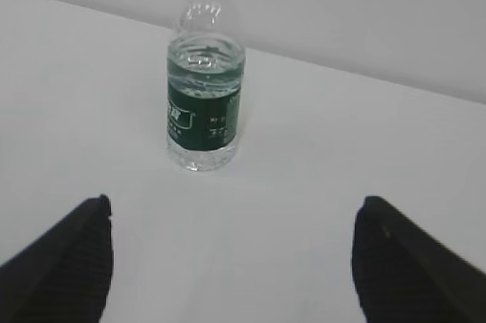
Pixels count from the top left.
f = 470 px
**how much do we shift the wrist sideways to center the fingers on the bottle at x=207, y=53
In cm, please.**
left 1.3 centimeters

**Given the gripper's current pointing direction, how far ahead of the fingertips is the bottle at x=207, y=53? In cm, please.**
around 22.6 centimeters

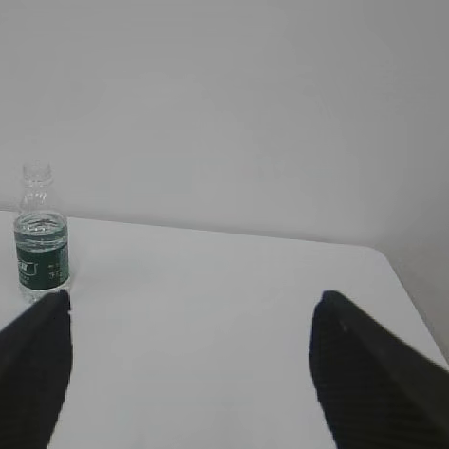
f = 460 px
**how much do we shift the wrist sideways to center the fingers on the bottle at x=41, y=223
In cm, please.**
left 16.1 centimeters

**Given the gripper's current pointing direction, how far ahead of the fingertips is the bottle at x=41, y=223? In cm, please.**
around 38.1 centimeters

